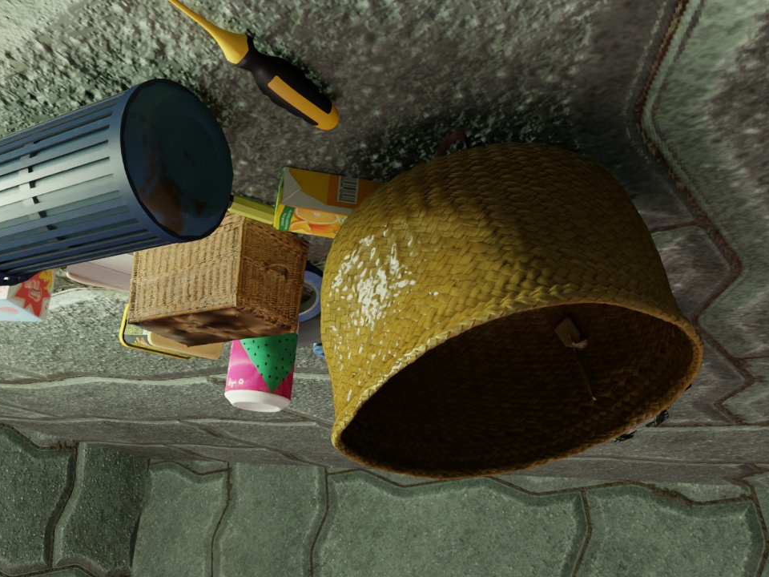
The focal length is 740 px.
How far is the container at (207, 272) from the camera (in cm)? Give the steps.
Endpoints: (130, 279), (303, 279)
Actual span ~ 20.1 cm
Span in pixels = 303 - 130 = 173 px
Distance = focal length * actual span / span in pixels = 740 * 20.1 / 173 = 86.0 cm
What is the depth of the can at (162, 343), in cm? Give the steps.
Endpoints: (121, 318), (219, 357)
Actual span ~ 15.9 cm
Span in pixels = sqrt((219 - 121)**2 + (357 - 318)**2) = 105 px
Distance = focal length * actual span / span in pixels = 740 * 15.9 / 105 = 112.1 cm
